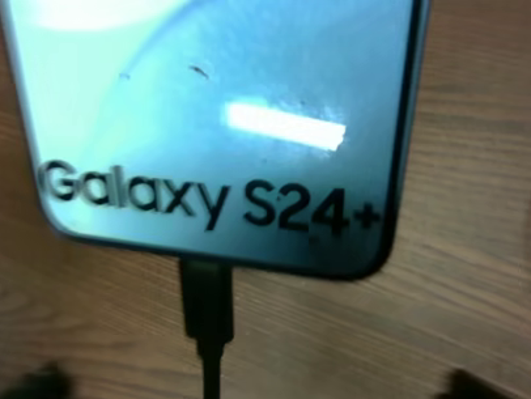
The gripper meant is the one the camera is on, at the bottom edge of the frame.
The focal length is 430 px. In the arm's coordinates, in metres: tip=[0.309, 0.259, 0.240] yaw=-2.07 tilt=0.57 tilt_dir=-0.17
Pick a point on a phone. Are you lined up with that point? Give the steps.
Phone: at (219, 110)
Going straight down, the gripper lands at: (326, 310)
Offset right in the picture ≈ -0.001 m
Offset up in the picture ≈ 0.052 m
Picture right, in the arm's axes = (cos(yaw), sin(yaw)) = (cos(-2.07), sin(-2.07)) = (-0.479, -0.878)
Picture up, in the arm's axes = (-sin(yaw), cos(yaw)) = (0.878, -0.479)
Move = offset right * picture right + offset up * picture up = -0.001 * (-0.479, -0.878) + 0.052 * (0.878, -0.479) = (0.046, -0.024) m
Goal = tip + move = (0.309, 0.259) + (0.046, -0.024) = (0.355, 0.235) m
Length of the move = sqrt(0.046^2 + (-0.024)^2) = 0.052 m
Lined up (within 0.02 m)? 0.052 >= 0.02, so no
